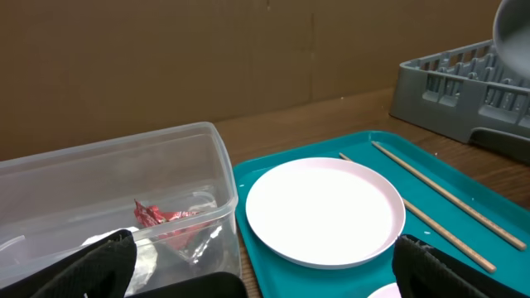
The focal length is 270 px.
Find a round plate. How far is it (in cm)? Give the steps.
Position in the image: (326, 207)
Edge pixels: (247, 213), (404, 213)
Size in pixels = 404 - 247 = 157 px
Actual size: about 18.0 cm
Depth = focal length * actual size / size in pixels = 270 * 18.0 / 157 = 31.0 cm
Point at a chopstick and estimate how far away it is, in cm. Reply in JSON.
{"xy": [499, 231], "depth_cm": 28.6}
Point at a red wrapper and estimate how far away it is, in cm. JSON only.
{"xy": [151, 218], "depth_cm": 34.1}
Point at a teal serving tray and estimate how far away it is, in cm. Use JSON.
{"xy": [290, 281], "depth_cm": 26.5}
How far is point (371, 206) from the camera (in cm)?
33.4
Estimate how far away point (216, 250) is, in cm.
26.9
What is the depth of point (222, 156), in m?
0.287
